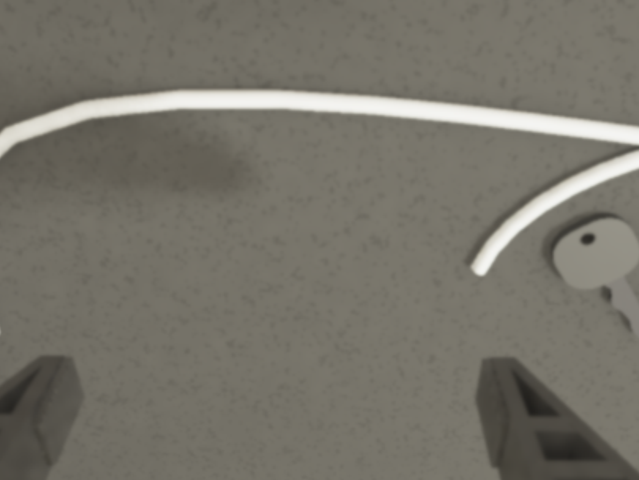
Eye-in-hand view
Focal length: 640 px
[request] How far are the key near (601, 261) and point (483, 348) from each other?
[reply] 44 mm
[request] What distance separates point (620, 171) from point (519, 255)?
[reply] 34 mm
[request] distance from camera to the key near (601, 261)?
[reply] 168 mm
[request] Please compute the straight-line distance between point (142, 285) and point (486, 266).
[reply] 95 mm
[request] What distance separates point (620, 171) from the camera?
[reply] 152 mm
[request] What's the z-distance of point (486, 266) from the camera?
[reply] 170 mm
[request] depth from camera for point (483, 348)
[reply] 191 mm
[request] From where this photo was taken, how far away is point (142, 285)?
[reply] 181 mm
